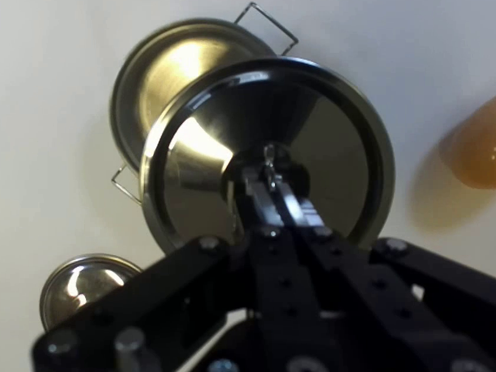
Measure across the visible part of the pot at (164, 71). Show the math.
True size ≈ 11.5 cm
Edge pixels: (116, 146), (255, 4)
Size in the image = sqrt((255 - 116)^2 + (146 - 4)^2) = 199 px
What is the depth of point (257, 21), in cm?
25.0
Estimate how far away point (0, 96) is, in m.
0.281
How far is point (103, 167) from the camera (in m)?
0.285
